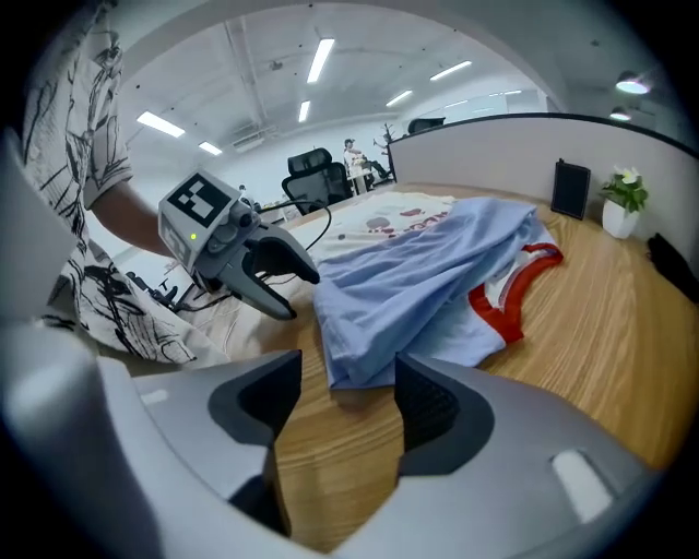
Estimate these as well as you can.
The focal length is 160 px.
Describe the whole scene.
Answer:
Clothes, including a light blue garment with red trim showing beneath it, lie on a wood-grain table in a bright office. A person in a black and white patterned shirt stands on the left with a second gripper that carries a square black and white marker. A grey partition, a potted plant and a dark rectangular object are on the right, with an office chair and another person in the background.
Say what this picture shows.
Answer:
A gripper's view of a wooden table with a partly folded light blue garment on it, while a person beside the table holds a second gripper.
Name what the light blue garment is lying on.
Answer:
The wooden table
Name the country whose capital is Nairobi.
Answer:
Kenya
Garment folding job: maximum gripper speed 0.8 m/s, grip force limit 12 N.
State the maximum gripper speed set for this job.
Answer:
0.8 m/s
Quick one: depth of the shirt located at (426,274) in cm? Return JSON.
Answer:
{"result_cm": 18.6}
